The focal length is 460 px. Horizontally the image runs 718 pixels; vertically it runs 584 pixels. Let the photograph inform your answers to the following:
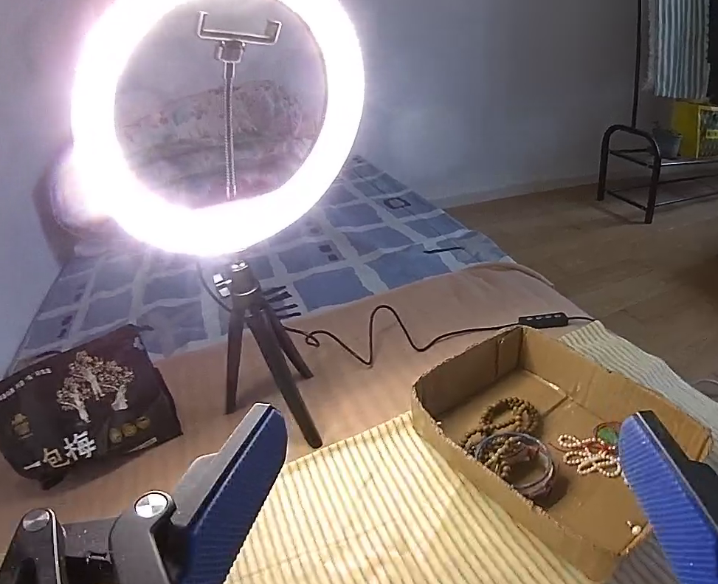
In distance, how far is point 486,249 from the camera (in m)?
0.856

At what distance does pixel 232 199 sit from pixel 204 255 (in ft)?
0.177

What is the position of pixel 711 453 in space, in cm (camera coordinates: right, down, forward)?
(36.1, 17.6, 34.9)

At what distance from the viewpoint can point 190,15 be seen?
11.64 inches

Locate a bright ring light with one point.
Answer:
(218,100)

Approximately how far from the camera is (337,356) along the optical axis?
0.604m

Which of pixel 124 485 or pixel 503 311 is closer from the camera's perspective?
pixel 124 485

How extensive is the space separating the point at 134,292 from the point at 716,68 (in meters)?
2.547

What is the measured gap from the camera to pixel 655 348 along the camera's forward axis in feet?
3.205

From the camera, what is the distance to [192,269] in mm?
926

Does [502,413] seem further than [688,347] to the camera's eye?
No

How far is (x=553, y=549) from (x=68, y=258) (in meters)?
1.266

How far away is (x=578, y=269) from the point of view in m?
1.378

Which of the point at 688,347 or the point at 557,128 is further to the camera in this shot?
the point at 557,128

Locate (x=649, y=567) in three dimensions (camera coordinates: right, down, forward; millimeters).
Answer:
(231, 237, 272)

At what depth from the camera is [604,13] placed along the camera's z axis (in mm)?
1678

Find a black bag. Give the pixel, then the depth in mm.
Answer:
[78, 407], 427 mm

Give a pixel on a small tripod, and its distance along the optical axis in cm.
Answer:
(259, 339), 45.3 cm

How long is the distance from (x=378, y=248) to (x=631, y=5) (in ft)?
6.716

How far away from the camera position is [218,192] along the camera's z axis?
38.1 centimetres
